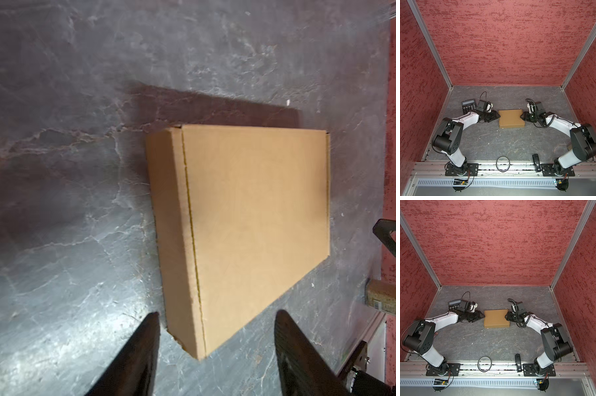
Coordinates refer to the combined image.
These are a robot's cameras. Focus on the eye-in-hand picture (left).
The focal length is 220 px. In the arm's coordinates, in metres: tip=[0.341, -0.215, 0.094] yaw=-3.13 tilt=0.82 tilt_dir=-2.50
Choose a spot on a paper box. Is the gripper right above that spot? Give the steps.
Paper box: at (245, 223)
Where the gripper would land: (136, 272)
Offset right in the image ≈ 0.065 m
Offset up in the image ≈ 0.030 m
Image right, in the arm's axes = (cos(yaw), sin(yaw)) = (cos(-3.13), sin(-3.13)) = (-1.000, -0.012)
Image up, in the arm's axes = (-sin(yaw), cos(yaw)) = (0.012, -1.000)
Move = offset right · image right + offset up · image up = 0.065 · (-1.000, -0.012) + 0.030 · (0.012, -1.000) = (-0.065, -0.031) m
Goal = tip + move = (0.341, -0.215) + (-0.065, -0.031) = (0.276, -0.246) m
Distance to move = √((-0.065)² + (-0.031)²) = 0.072 m
Lined up (within 0.02 m)? 0.072 ≥ 0.02, so no
